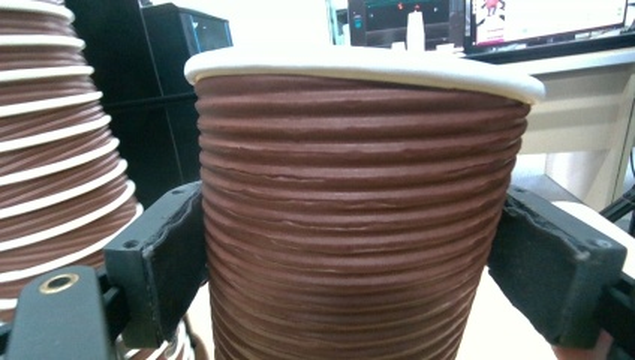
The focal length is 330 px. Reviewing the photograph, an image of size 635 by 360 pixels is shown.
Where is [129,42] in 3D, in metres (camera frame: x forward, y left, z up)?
(1.280, 0.741, 0.541)

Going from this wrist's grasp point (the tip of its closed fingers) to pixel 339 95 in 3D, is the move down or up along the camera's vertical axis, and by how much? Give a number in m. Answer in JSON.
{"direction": "up", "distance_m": 0.020}

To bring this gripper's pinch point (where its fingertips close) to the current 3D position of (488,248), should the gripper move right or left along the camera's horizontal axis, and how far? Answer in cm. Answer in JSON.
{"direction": "right", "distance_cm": 3.0}

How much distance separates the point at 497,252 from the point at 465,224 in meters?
0.029

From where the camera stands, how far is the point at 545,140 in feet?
4.704

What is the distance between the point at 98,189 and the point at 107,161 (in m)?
0.017

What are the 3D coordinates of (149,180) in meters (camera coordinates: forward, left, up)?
(1.439, 0.743, -0.005)

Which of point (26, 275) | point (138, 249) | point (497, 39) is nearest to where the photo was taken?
point (138, 249)

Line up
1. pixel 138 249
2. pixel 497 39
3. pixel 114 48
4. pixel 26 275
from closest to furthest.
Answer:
pixel 138 249
pixel 26 275
pixel 114 48
pixel 497 39

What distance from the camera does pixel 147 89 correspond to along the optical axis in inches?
52.26

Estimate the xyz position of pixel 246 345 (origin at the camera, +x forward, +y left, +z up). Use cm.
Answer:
(7.1, 1.5, -3.7)

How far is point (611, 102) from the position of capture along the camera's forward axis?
132.7 centimetres

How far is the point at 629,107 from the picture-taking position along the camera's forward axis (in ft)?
4.221

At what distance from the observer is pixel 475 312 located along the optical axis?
27.0cm

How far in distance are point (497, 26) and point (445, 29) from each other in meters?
0.261

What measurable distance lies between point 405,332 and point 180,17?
1513 millimetres

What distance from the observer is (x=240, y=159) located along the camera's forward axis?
6.0cm

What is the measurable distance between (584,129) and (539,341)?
60.89 inches

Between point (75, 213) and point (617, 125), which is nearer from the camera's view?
point (75, 213)

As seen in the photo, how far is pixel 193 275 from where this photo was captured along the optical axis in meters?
0.081

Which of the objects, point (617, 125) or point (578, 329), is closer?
point (578, 329)

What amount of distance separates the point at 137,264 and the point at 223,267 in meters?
0.017

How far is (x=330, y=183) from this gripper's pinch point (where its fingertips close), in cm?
5.8

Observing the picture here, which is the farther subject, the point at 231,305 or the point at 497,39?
the point at 497,39

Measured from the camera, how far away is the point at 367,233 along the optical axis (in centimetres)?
5.7

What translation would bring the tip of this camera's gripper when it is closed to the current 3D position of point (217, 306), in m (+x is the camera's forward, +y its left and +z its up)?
(-0.036, 0.032, -0.023)

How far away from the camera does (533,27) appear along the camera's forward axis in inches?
64.48
